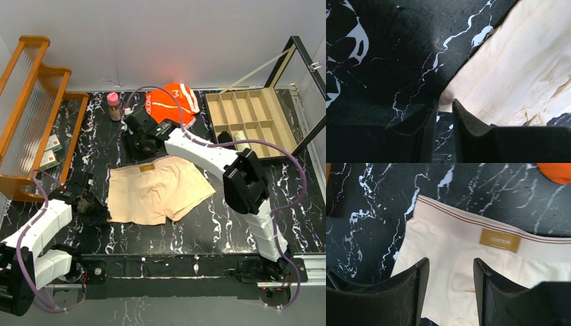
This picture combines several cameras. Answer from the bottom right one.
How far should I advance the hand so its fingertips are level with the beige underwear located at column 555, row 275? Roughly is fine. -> 2 cm
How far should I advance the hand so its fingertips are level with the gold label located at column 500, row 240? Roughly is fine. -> 6 cm
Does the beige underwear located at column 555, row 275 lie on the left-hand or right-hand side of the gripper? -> right
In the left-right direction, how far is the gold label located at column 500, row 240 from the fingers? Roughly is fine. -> right: 7 cm
